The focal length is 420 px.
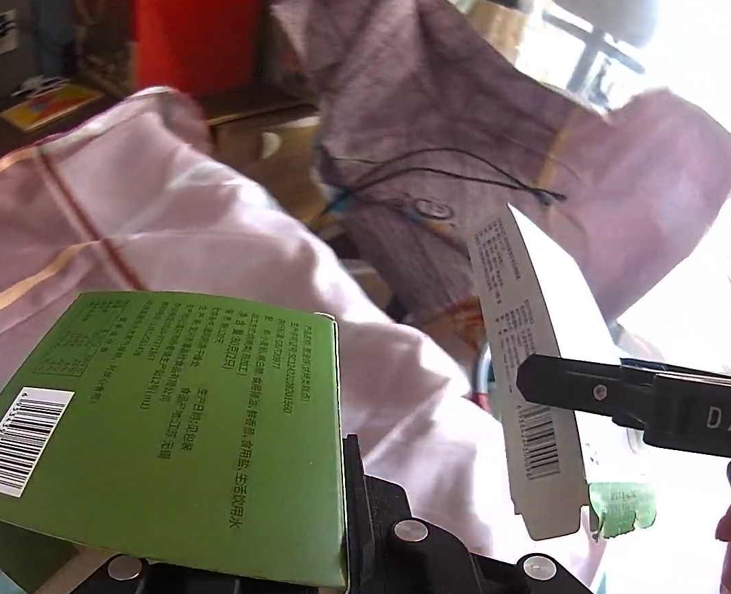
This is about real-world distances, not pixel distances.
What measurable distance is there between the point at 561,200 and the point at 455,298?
0.292m

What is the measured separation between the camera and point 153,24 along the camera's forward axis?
410 mm

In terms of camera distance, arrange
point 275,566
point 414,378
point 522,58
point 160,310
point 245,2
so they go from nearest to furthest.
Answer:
point 275,566, point 160,310, point 414,378, point 245,2, point 522,58

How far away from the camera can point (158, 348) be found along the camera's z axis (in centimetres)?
10.8

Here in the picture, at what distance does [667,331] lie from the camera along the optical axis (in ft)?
4.435

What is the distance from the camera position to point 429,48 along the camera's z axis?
51.3 cm

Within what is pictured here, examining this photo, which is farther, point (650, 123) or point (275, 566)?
point (650, 123)

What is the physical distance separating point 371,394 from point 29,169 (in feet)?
1.377

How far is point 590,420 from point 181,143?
404 mm

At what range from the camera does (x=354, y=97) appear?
50.6cm

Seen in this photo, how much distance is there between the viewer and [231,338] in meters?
0.119

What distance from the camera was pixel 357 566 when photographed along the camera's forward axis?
0.068m

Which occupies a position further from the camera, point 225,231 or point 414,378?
point 225,231

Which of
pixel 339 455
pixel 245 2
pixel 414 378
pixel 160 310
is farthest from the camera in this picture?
pixel 245 2

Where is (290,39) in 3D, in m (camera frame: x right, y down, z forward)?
(-0.084, -0.324, 0.446)

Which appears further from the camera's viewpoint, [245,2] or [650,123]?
[650,123]

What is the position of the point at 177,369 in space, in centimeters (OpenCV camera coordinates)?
(-5.0, 1.9, 10.3)

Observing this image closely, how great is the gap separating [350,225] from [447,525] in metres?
0.410

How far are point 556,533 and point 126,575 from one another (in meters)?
0.144

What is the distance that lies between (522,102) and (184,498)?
0.689m

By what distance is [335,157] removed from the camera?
549 millimetres

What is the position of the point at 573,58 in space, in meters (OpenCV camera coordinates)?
(0.405, -0.466, 0.640)

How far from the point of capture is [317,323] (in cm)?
13.7
